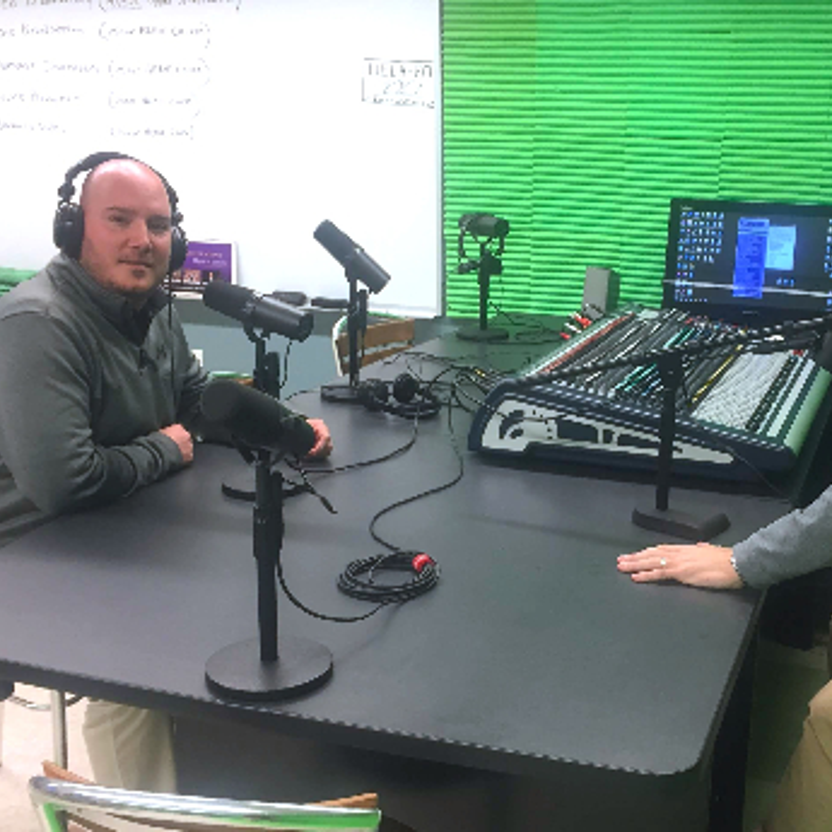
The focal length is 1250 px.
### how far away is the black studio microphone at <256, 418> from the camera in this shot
Maybe 1.38 m.

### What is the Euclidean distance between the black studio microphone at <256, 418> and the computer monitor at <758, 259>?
I'd say 2.02 m.

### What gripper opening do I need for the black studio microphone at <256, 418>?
I'd estimate 0.06 m.

